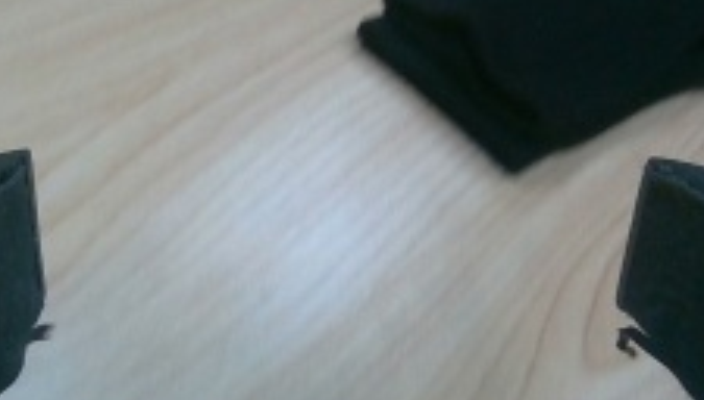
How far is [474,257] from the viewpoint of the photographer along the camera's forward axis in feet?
0.583

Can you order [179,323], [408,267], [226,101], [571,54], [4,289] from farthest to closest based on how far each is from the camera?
[571,54] → [226,101] → [408,267] → [179,323] → [4,289]

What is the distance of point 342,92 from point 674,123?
106 millimetres

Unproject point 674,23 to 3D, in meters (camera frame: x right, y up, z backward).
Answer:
(0.107, 0.059, -0.237)

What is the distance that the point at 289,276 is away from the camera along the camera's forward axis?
163mm

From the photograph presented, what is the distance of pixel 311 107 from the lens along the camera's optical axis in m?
0.202

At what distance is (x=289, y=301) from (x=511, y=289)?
0.055m

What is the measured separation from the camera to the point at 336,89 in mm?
209

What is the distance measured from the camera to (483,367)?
15.9cm

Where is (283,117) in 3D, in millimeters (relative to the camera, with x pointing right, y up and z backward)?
(-20, 24, -197)

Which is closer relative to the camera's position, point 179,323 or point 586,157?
point 179,323

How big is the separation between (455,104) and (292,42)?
0.057 metres

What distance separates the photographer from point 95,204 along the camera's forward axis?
0.165 m

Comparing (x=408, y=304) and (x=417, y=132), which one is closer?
(x=408, y=304)

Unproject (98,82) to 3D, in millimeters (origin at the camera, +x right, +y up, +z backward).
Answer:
(-75, 35, -193)

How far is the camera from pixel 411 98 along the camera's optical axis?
0.697ft

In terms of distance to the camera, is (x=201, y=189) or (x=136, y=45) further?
(x=136, y=45)

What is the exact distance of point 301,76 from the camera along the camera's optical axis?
0.210 meters

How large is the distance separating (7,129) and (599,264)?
0.161m

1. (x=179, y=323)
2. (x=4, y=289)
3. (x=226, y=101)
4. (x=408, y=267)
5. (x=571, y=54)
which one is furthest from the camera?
(x=571, y=54)

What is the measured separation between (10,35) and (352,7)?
114mm

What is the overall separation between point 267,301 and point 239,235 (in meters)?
0.019

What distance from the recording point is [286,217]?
0.572 feet
